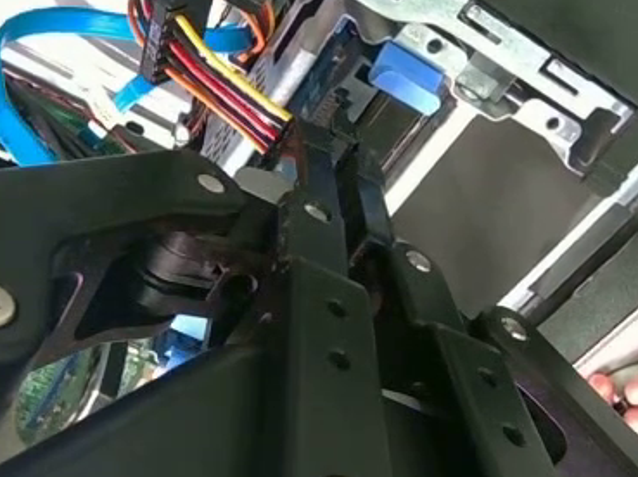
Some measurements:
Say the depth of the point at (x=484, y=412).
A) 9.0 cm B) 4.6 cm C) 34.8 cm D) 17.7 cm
A)
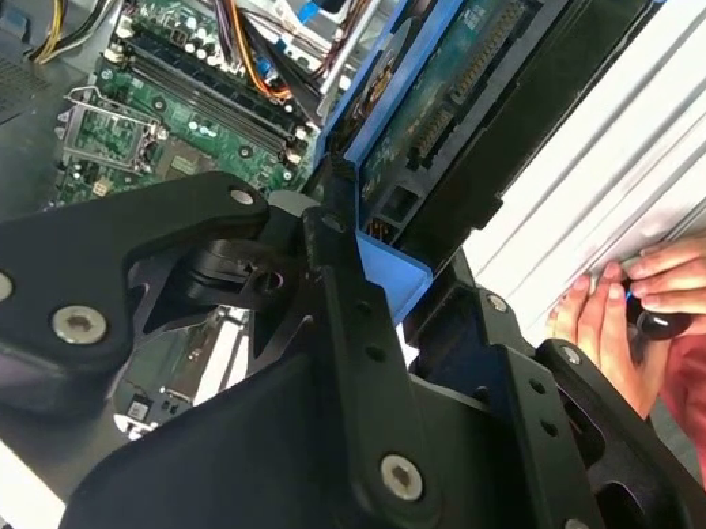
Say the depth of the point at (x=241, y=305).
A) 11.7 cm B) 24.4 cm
A)
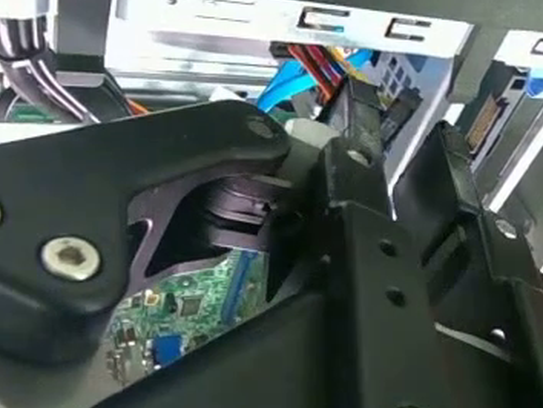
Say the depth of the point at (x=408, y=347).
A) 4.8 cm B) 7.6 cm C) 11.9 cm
B)
